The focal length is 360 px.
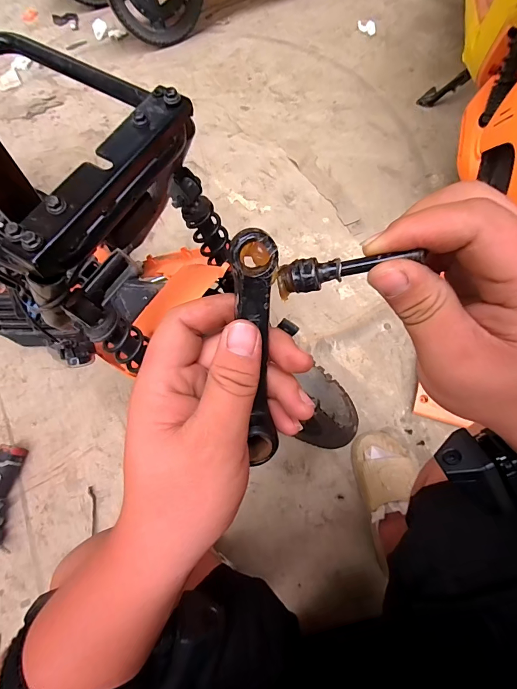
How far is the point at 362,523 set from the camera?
2.441 ft

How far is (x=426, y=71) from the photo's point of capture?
137.2 centimetres

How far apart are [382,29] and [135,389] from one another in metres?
1.973

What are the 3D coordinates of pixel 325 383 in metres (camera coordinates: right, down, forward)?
(0.092, 0.054, 0.491)

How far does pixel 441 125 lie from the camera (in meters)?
1.234

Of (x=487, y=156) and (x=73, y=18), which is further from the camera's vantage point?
(x=73, y=18)

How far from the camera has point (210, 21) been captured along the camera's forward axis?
1.628 meters

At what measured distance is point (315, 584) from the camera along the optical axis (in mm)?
705

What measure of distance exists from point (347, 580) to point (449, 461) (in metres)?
0.609

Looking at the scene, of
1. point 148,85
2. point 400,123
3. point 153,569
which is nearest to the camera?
point 153,569

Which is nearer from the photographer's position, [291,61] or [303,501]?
[303,501]

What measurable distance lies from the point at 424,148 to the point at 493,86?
1.244 feet

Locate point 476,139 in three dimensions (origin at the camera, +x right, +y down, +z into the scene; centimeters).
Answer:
(51.7, -48.5, 84.1)

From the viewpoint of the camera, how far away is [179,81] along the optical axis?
141.4cm

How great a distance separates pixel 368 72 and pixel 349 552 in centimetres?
163.5

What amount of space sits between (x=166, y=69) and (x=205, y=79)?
18.8 cm

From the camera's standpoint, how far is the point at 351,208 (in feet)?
3.599

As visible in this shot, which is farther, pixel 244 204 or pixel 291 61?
pixel 291 61

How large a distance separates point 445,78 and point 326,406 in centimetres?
149.1

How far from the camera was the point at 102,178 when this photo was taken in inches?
11.72

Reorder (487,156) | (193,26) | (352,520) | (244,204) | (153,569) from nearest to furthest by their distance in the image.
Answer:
(153,569)
(352,520)
(487,156)
(244,204)
(193,26)

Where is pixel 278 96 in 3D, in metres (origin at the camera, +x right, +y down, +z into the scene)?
(0.074, -0.942, 1.351)

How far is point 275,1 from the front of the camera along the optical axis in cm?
164.3
